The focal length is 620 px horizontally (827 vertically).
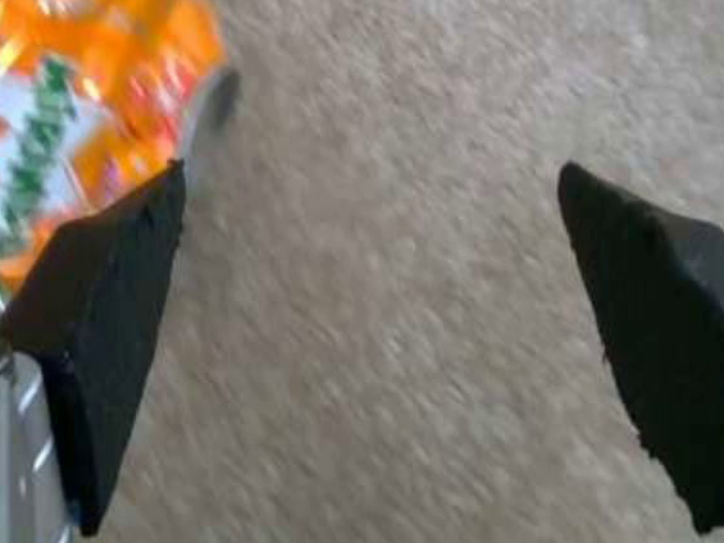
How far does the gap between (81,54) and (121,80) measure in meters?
0.012

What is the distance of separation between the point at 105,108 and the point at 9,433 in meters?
0.097

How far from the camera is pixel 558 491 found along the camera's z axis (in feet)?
0.619

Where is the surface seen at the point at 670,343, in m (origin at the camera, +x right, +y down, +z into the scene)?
(0.051, 0.009, 0.107)

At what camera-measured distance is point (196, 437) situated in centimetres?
16.4

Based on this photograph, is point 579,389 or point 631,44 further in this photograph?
point 631,44

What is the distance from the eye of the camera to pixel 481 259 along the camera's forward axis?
216 mm

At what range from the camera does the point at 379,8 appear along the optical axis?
26.1cm

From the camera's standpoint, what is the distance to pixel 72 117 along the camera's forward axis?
152 millimetres

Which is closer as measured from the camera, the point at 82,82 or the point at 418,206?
the point at 82,82

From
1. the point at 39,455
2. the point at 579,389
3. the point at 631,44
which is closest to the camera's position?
the point at 39,455

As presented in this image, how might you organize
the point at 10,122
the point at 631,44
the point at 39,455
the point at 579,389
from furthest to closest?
the point at 631,44 → the point at 579,389 → the point at 10,122 → the point at 39,455

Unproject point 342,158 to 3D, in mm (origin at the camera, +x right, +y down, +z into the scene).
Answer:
(-7, -30, 219)

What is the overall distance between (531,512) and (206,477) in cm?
9.1

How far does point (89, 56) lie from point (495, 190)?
0.473 feet

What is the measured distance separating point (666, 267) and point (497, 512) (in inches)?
3.53

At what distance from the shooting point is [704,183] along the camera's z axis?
267 millimetres

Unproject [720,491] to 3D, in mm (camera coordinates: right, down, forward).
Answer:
(52, 24, 96)

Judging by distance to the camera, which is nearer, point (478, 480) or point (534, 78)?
point (478, 480)

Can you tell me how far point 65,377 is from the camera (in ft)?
0.272

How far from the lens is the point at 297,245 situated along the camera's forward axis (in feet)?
0.650

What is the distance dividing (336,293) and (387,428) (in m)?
0.035

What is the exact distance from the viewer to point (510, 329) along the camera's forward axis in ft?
0.682
